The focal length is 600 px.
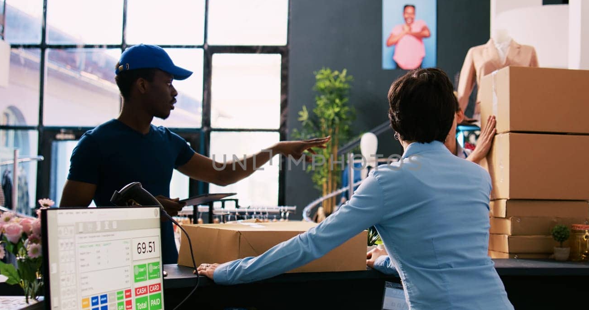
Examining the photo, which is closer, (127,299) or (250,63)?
(127,299)

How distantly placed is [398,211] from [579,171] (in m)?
1.36

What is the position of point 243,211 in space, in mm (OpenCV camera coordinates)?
(-397, 438, 4630)

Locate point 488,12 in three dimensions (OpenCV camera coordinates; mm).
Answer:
(2538, -1863, 7733)

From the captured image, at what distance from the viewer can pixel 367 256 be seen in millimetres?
1896

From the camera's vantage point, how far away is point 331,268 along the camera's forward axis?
172cm

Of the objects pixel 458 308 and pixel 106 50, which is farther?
pixel 106 50

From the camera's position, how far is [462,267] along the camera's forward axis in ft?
4.22

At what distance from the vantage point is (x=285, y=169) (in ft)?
26.0

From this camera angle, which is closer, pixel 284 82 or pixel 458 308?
pixel 458 308

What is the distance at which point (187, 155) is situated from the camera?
2.41 m

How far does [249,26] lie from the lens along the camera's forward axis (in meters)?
8.18

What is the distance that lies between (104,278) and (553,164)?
1.79 meters

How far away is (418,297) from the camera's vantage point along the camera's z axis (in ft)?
4.26

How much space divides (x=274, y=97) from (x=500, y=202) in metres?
5.90

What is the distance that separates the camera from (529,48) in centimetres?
361

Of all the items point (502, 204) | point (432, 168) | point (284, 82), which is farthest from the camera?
point (284, 82)

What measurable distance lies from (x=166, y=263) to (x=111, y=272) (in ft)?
2.88

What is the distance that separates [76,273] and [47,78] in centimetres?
792

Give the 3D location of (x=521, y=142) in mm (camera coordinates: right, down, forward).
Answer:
(886, -51, 2297)

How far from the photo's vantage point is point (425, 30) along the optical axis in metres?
7.73

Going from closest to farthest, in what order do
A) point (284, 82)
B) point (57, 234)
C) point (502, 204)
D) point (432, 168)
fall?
1. point (57, 234)
2. point (432, 168)
3. point (502, 204)
4. point (284, 82)

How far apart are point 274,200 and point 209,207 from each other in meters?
4.14
